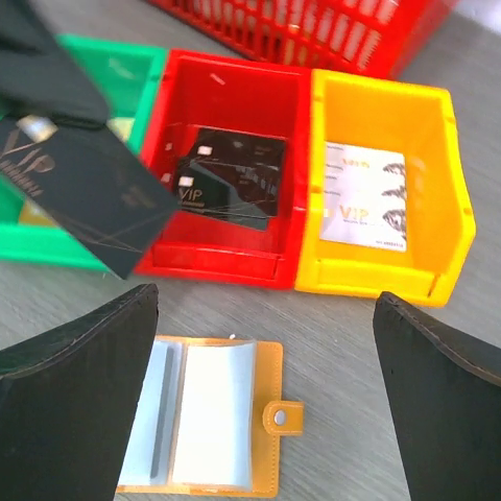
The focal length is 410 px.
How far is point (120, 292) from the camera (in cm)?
31.9
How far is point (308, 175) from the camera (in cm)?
29.1
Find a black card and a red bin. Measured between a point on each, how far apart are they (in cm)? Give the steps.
Black card: pixel (82, 176), depth ≈ 17.8 cm
Red bin: pixel (363, 37), depth ≈ 33.0 cm
Difference in the image plane ≈ 21.2 cm
Depth difference = 33.0 − 17.8 = 15.2 cm
Total distance = √(difference in the image plane² + depth difference²) = √(21.2² + 15.2²) = 26.1 cm
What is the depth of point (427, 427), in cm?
9.9
